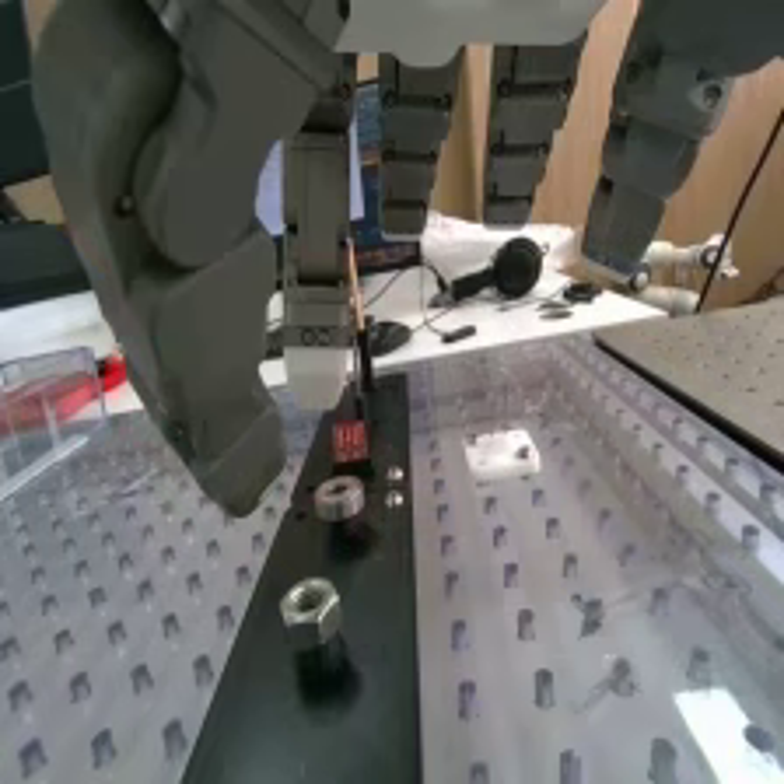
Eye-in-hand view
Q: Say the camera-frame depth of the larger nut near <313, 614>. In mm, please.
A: 155 mm, roughly.
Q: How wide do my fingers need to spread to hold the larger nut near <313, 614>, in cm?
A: My estimate is 1.7 cm.
